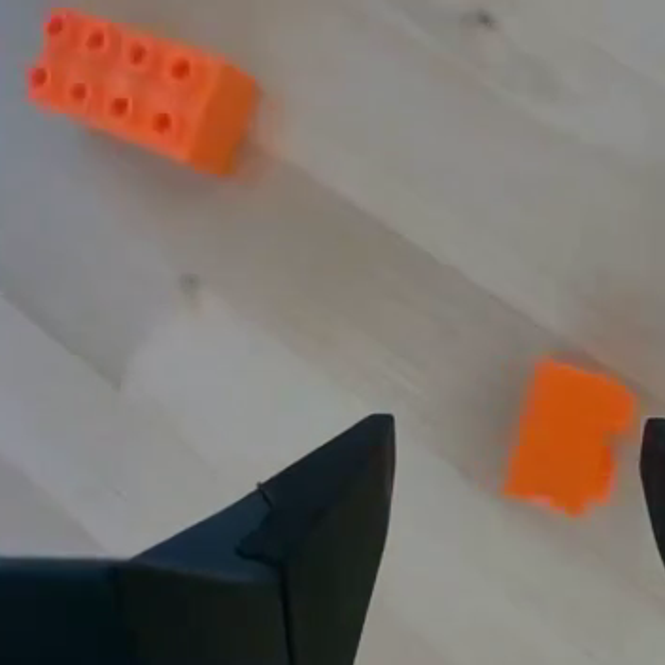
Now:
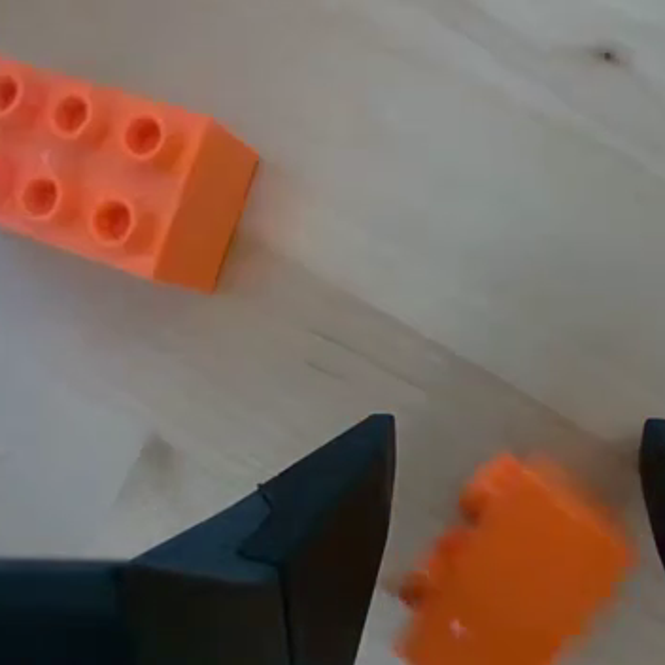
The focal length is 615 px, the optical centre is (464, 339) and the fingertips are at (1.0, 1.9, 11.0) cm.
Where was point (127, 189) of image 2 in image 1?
[171, 105]
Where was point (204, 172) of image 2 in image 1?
[221, 96]
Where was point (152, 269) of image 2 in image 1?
[185, 156]
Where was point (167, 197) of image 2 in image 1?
[195, 110]
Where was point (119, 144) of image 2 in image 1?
[167, 75]
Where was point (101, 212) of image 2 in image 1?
[154, 119]
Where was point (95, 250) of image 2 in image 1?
[150, 142]
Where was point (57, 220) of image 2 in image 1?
[128, 123]
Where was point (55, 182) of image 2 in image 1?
[128, 99]
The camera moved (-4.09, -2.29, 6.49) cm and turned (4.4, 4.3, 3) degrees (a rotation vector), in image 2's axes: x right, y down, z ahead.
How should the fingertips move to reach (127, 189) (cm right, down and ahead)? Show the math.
Match in image 1: (171, 105)
Lens distortion: small
Without the rotation = (171, 105) rotated by (-4.4, -4.3, -3) degrees = (110, 166)
Shift in y = 166 - 189 = -23 px
Pixels from centre = 166 - 339 = -173 px
Depth = (focal length · move down - pixels from centre · move ahead) / shift = (615 · (-2.29) - (-173) · 6.49) / (-23) = (-1408.35 - (-1122.77)) / (-23) = -285.58 / (-23) = 12.4 cm
Right of the camera = (x - centre x) · depth / focal length = (127 - 464) · 12.4 / 615 = -6.8 cm
Down from the camera = (y - centre y) · depth / focal length = (189 - 339) · 12.4 / 615 = -3.0 cm
From the fingertips = (right, down, depth) - fingertips = (-6.8, -3.0, 12.4) - (1.0, 1.9, 11.0) = (-7.8, -4.9, 1.4) cm
Would the fingertips close on that exact spot? no
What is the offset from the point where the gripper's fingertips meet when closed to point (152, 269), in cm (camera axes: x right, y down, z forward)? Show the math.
Match in image 1: (185, 156)
Lens distortion: small
Without the rotation = (185, 156) rotated by (-4.4, -4.3, -3) degrees = (125, 217)
Shift in y = 217 - 269 = -52 px
Pixels from centre = 217 - 339 = -122 px
Depth = (focal length · move down - pixels from centre · move ahead) / shift = (615 · (-2.29) - (-122) · 6.49) / (-52) = (-1408.35 - (-791.78)) / (-52) = -616.57 / (-52) = 11.9 cm
Right of the camera = (x - centre x) · depth / focal length = (152 - 464) · 11.9 / 615 = -6.0 cm
Down from the camera = (y - centre y) · depth / focal length = (269 - 339) · 11.9 / 615 = -1.4 cm
From the fingertips = (right, down, depth) - fingertips = (-6.0, -1.4, 11.9) - (1.0, 1.9, 11.0) = (-7.0, -3.3, 0.9) cm
Would the fingertips close on that exact spot? no
